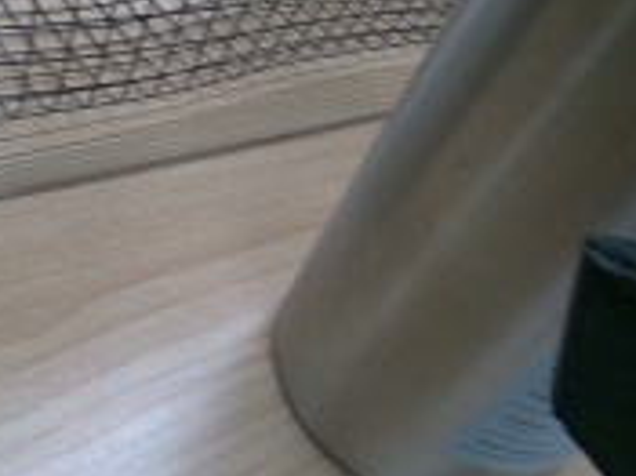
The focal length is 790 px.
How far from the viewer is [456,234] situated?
163 mm

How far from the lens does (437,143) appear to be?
0.163 meters

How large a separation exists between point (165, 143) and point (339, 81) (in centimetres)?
9.2

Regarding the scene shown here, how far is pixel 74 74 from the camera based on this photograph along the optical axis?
0.910 ft

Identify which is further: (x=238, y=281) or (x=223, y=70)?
(x=223, y=70)

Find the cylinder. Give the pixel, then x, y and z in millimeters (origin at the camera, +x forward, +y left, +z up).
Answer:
[503, 154], at (151, -32, 15)

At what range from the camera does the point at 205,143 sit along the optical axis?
0.277 metres

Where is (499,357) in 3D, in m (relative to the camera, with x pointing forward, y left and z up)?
(0.170, -0.036, -0.025)

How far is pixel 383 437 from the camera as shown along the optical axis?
0.196 meters

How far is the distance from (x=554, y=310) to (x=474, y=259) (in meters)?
0.017

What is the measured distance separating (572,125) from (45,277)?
0.141 meters

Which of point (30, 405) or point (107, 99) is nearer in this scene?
point (30, 405)

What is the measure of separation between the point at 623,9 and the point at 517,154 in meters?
0.029

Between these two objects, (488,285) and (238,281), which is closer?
(488,285)

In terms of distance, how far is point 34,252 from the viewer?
218mm

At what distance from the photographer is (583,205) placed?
0.146 m

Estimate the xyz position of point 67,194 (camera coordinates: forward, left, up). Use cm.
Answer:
(23.8, 7.8, 1.4)

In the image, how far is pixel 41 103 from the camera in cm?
26.1
